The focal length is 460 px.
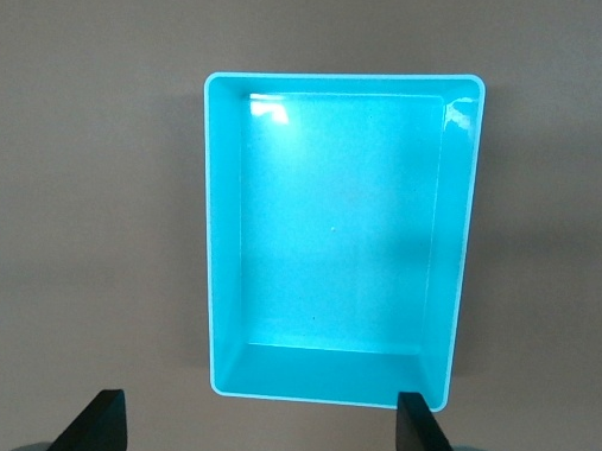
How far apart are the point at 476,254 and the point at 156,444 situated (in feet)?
1.596

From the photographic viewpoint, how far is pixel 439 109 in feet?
1.617

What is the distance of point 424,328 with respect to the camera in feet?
1.769

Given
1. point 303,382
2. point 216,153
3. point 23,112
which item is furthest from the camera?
point 23,112

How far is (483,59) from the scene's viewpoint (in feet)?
1.575

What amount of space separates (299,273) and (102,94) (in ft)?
0.995

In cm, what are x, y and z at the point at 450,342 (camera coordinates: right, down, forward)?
(14.4, 11.3, 44.1)

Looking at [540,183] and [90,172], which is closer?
[540,183]

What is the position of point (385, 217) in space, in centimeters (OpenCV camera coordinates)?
(9.4, -0.8, 52.1)

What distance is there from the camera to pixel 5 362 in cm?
60.2

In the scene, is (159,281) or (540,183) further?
(159,281)

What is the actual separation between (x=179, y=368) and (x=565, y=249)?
0.482m

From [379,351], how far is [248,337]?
161mm

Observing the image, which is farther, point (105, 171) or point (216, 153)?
point (105, 171)

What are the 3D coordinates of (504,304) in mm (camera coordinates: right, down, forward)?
(234, 92, 532)

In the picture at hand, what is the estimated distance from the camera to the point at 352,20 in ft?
1.582

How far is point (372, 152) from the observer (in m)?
0.508

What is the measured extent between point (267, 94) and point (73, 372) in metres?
0.442

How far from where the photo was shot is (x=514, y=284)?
0.526 m

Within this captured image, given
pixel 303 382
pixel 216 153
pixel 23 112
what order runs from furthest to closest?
pixel 23 112, pixel 303 382, pixel 216 153

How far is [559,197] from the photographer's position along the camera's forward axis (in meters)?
0.502

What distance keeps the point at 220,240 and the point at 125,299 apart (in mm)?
188

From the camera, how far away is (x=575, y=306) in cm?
52.6
